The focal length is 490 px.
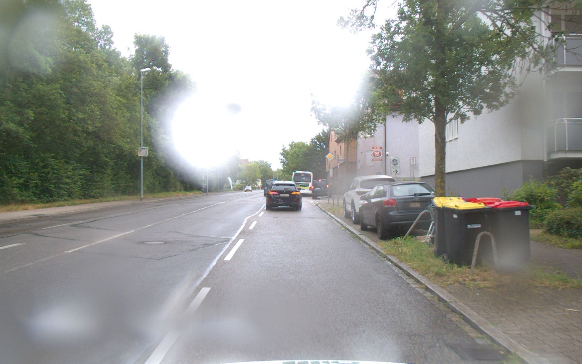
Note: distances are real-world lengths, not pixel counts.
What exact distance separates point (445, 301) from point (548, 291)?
4.62 feet

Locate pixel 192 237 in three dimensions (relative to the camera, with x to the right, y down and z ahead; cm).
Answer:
(-255, 139, 1210)

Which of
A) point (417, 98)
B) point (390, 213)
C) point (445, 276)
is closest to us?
point (445, 276)

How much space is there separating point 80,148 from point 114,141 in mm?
2591

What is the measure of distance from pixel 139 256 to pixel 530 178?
1281cm

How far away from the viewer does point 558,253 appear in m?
9.30

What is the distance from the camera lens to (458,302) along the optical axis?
612 centimetres

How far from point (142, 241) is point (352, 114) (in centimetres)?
1472

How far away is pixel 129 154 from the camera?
43.7m

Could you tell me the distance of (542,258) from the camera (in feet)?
28.4

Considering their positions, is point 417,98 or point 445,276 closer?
point 445,276

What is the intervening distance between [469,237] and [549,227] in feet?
17.9

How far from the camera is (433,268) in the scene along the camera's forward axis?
806 centimetres

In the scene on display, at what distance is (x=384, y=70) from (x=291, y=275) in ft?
15.4

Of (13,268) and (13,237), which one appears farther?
(13,237)

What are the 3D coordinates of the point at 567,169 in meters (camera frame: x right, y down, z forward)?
(8.66, -0.31, 15.60)

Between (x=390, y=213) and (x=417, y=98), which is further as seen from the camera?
(x=390, y=213)

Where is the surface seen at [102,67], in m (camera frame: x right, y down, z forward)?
(-13.71, -7.56, 34.73)

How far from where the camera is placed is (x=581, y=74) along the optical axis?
16.5 metres

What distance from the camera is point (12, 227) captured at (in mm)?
15497

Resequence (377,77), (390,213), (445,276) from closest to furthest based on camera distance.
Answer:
(445,276), (377,77), (390,213)

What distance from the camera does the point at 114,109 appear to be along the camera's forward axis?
3527 centimetres

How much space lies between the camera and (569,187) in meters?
15.0
